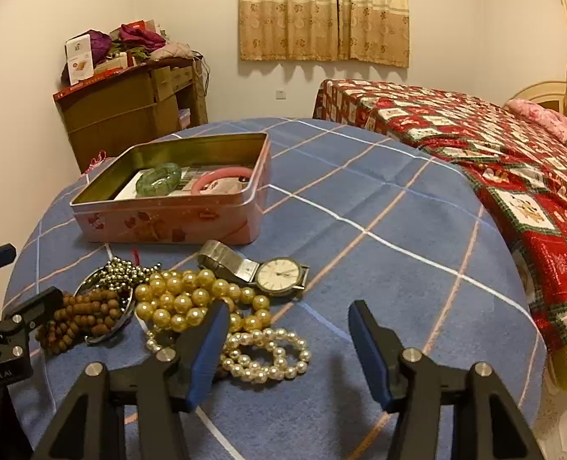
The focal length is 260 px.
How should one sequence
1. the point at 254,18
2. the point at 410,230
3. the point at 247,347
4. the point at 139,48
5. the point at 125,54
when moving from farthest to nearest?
1. the point at 254,18
2. the point at 139,48
3. the point at 125,54
4. the point at 410,230
5. the point at 247,347

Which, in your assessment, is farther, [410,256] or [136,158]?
[136,158]

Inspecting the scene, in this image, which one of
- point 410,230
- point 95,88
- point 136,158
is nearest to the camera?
point 410,230

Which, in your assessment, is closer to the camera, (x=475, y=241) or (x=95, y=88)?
(x=475, y=241)

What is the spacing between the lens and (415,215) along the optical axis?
0.224m

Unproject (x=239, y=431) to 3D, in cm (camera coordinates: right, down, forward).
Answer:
(-2.2, 9.7, 9.5)

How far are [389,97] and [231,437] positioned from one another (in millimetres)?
989

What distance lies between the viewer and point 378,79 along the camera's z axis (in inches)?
78.86

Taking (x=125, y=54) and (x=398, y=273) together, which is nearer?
(x=398, y=273)

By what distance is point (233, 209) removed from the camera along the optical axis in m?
0.190

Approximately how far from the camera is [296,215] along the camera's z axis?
0.239m

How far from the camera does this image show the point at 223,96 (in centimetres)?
205.0

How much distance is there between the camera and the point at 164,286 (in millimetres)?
142

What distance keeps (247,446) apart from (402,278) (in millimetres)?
148

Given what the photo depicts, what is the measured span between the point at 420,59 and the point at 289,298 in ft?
8.849

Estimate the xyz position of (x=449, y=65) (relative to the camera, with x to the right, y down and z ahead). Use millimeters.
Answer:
(1664, -1687, 1798)

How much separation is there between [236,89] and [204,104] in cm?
31.6

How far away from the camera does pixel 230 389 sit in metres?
0.116

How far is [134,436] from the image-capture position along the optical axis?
0.279ft

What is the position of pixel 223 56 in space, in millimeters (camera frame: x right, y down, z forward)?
(-514, -1495, 1808)

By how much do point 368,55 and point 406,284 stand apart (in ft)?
7.677

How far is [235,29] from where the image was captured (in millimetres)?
1655

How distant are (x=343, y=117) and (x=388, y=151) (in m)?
0.758
